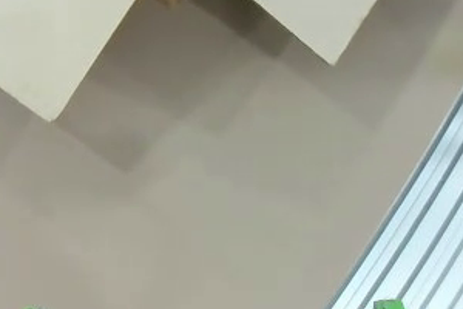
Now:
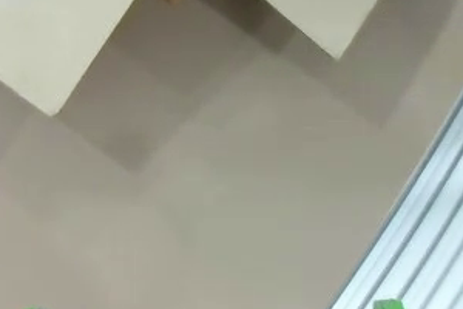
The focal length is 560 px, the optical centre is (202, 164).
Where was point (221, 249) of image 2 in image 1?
[219, 251]
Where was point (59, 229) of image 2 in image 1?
[58, 231]
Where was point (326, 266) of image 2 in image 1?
[324, 267]
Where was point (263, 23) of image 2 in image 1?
[258, 27]
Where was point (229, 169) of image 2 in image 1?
[227, 171]
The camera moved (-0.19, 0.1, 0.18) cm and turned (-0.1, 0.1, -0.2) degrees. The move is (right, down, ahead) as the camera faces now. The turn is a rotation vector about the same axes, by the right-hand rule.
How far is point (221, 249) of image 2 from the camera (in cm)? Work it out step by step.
Same point in image 1: (219, 251)
Lens distortion: small
Corrected for the turn = (219, 251) rotated by (0.1, -0.1, 0.2) degrees = (218, 250)
Parallax in x = 218 - 221 = -3 px, too small to triangulate
Depth by eye ≈ 39.9 cm
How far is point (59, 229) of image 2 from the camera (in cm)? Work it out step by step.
Same point in image 1: (58, 231)
Lens distortion: small
Corrected for the turn = (58, 231) rotated by (0.1, -0.1, 0.2) degrees = (57, 230)
Parallax in x = 57 - 59 = -2 px, too small to triangulate
Depth by eye ≈ 39.1 cm
